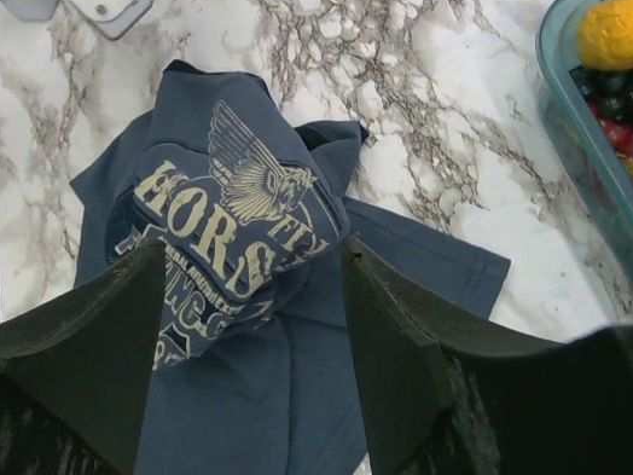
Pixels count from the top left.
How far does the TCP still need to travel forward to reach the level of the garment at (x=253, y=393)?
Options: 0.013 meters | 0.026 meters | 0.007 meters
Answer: 0.026 meters
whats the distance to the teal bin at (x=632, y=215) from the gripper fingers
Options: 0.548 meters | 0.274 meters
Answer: 0.274 meters
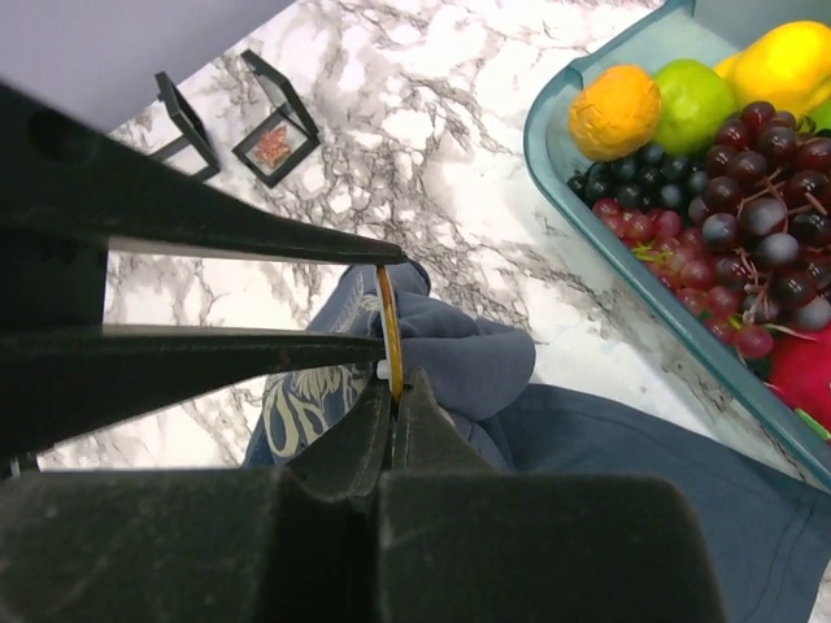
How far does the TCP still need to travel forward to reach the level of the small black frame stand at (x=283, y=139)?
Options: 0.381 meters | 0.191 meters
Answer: 0.381 meters
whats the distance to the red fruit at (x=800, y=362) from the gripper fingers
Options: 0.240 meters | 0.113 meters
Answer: 0.240 meters
